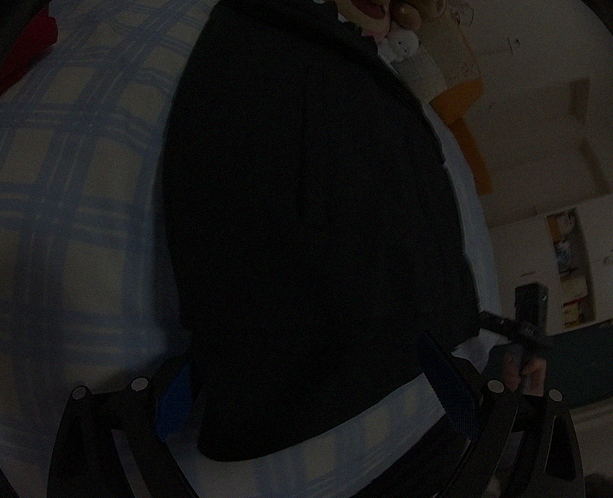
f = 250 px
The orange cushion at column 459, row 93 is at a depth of 92.7 centimetres.
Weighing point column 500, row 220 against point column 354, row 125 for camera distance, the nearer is point column 354, row 125.
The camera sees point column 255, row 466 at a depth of 7.9 centimetres.
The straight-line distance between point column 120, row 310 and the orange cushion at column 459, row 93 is 147.2 centimetres.
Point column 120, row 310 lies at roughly 7.3 centimetres from the camera.
